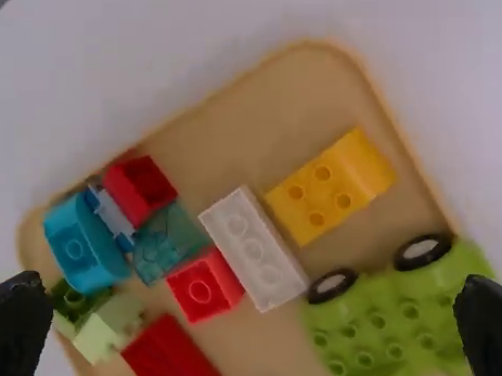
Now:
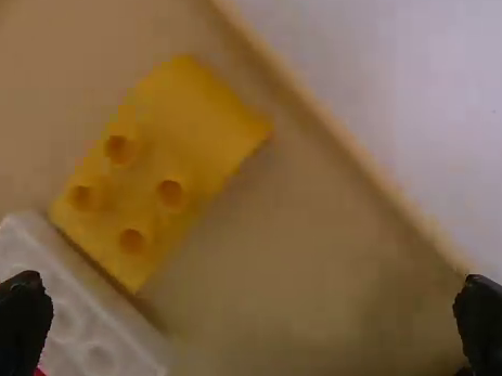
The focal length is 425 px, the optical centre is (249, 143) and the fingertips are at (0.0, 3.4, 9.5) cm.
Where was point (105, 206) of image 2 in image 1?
[307, 199]
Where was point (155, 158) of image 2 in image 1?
[340, 182]
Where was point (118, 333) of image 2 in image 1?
[284, 263]
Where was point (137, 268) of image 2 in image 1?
[313, 232]
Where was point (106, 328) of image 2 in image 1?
[277, 260]
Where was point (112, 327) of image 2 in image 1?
[281, 260]
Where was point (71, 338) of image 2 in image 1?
[255, 260]
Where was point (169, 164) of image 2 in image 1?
[347, 186]
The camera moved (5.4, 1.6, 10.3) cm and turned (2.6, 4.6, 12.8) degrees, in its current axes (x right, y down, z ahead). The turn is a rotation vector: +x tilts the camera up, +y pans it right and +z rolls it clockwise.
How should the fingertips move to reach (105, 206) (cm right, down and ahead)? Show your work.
Match in image 1: (307, 199)
Lens distortion: small
Corrected for the turn = (307, 199) rotated by (-2.6, -4.6, -12.8) degrees = (286, 208)
Parallax in x = 286 - 105 = 181 px
Pixels from centre = 286 - 249 = 37 px
Depth = (focal length * move right - pixels from centre * move ahead) / parallax = (425 * 5.4 - 37 * 10.3) / 181 = (2295 - 381.1) / 181 = 1913.9 / 181 = 10.6 cm
Right of the camera = (x - centre x) * depth / focal length = (105 - 249) * 10.6 / 425 = -3.6 cm
Down from the camera = (y - centre y) * depth / focal length = (206 - 143) * 10.6 / 425 = 1.6 cm
From the fingertips = (right, down, depth) - fingertips = (-3.6, 1.6, 10.6) - (0.0, 3.4, 9.5) = (-3.6, -1.8, 1.1) cm
If I closed now, would that point be between the fingertips? no
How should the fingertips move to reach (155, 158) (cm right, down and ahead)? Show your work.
Match in image 1: (340, 182)
Lens distortion: small
Corrected for the turn = (340, 182) rotated by (-2.6, -4.6, -12.8) degrees = (314, 183)
Parallax in x = 314 - 155 = 159 px
Pixels from centre = 314 - 249 = 65 px
Depth = (focal length * move right - pixels from centre * move ahead) / parallax = (425 * 5.4 - 65 * 10.3) / 159 = (2295 - 669.5) / 159 = 1625.5 / 159 = 10.2 cm
Right of the camera = (x - centre x) * depth / focal length = (155 - 249) * 10.2 / 425 = -2.3 cm
Down from the camera = (y - centre y) * depth / focal length = (158 - 143) * 10.2 / 425 = 0.4 cm
From the fingertips = (right, down, depth) - fingertips = (-2.3, 0.4, 10.2) - (0.0, 3.4, 9.5) = (-2.3, -3.0, 0.7) cm
If I closed now, would that point be between the fingertips? no
